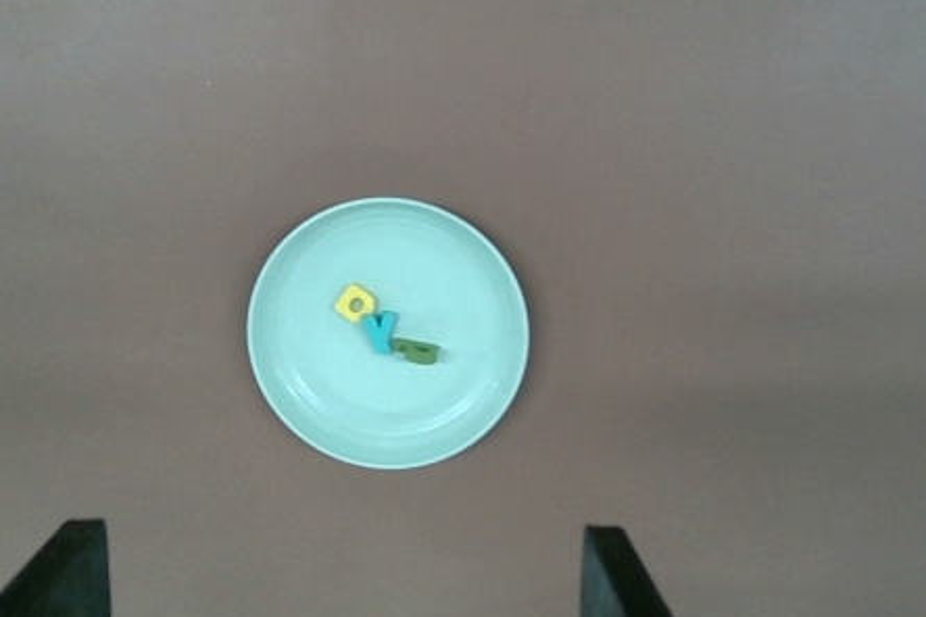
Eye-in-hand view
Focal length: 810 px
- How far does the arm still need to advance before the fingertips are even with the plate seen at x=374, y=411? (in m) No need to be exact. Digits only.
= 0.43
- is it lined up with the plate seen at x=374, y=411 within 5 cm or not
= no
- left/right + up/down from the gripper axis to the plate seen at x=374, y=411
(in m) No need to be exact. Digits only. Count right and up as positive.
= [-0.01, -0.11]
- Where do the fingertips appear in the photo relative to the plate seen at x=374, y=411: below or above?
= below
